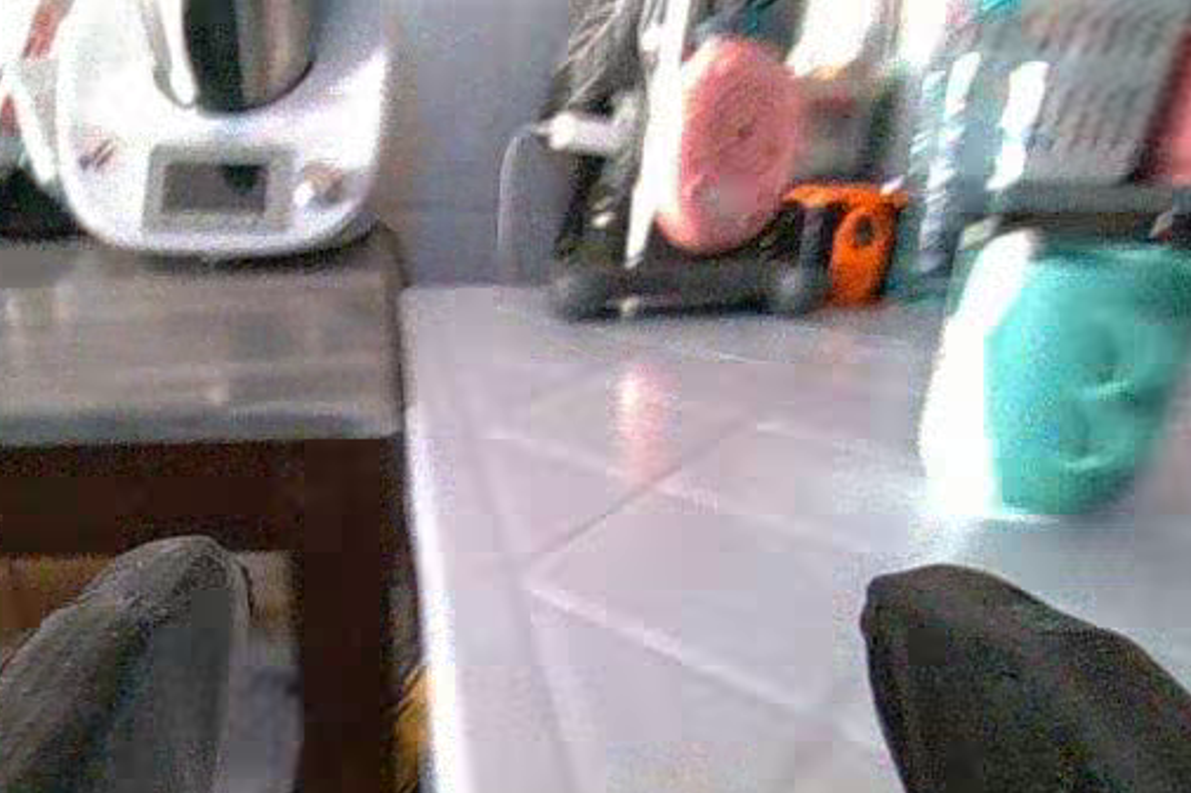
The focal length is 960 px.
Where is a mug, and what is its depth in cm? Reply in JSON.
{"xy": [1071, 341], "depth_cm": 30.8}
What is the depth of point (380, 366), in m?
0.542
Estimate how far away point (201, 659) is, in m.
0.088
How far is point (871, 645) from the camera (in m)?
0.103
